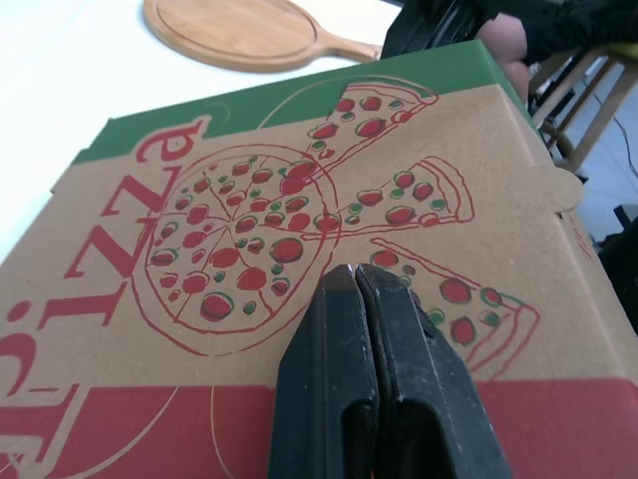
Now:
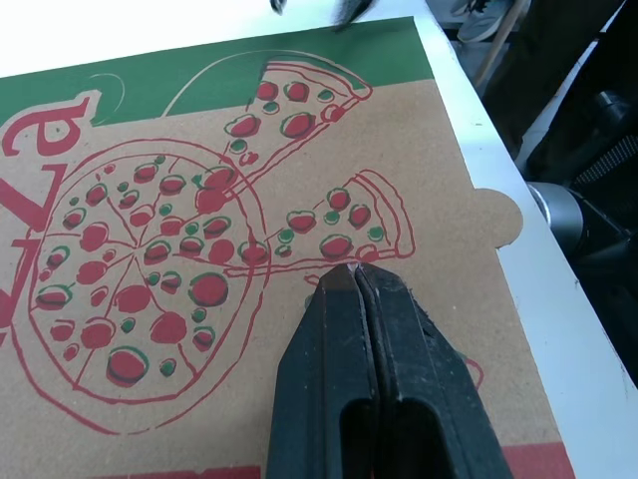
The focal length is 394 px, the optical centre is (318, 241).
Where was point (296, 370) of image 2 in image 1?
on the gripper
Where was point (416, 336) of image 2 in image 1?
on the gripper
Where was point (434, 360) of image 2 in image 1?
on the gripper
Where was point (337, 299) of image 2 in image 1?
on the gripper
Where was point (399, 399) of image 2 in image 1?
on the gripper
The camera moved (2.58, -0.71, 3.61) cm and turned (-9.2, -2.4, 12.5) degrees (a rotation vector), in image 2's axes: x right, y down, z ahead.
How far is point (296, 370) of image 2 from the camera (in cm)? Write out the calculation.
Match in image 1: it moves with the camera, so can't triangulate
Depth: about 6.5 cm
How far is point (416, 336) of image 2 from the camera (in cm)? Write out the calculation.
Match in image 1: it moves with the camera, so can't triangulate
Depth: about 6.7 cm
